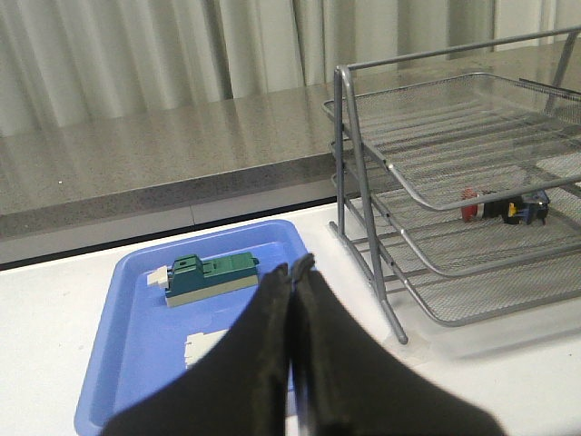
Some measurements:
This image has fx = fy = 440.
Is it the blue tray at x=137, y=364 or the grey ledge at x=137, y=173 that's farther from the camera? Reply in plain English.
Between the blue tray at x=137, y=364 and the grey ledge at x=137, y=173, the more distant from the lens is the grey ledge.
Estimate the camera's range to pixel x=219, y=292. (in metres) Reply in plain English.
The camera sees pixel x=219, y=292 at a depth of 0.58 m.
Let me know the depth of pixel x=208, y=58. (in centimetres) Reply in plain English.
Pixel x=208, y=58 has a depth from the camera of 121 cm.
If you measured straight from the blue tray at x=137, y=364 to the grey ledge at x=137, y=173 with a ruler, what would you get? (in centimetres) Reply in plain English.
A straight line from the blue tray at x=137, y=364 to the grey ledge at x=137, y=173 would be 39 cm long.
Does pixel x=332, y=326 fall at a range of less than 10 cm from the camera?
yes
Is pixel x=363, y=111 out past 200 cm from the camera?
no
